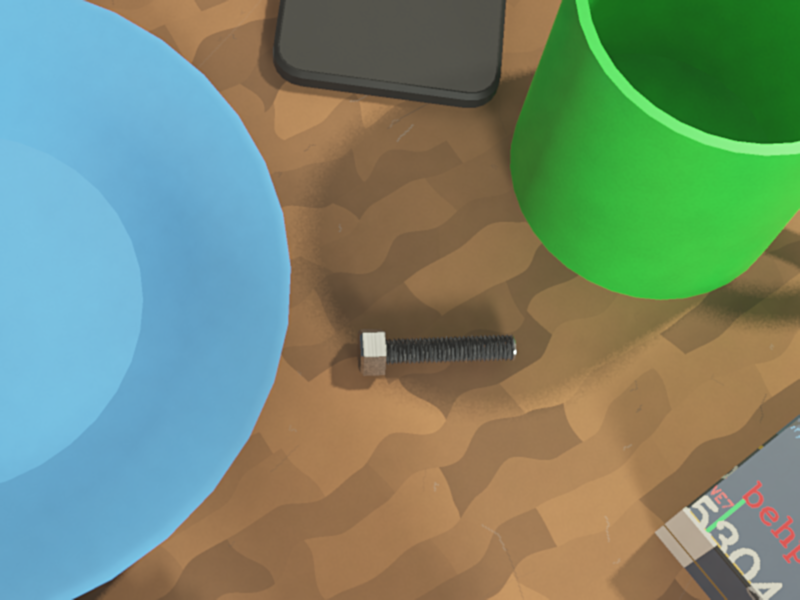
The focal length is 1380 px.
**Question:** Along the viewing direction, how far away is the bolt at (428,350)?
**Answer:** around 40.1 cm

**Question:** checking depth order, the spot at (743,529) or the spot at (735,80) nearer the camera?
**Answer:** the spot at (743,529)

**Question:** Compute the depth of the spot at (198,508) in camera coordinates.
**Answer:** around 38.6 cm

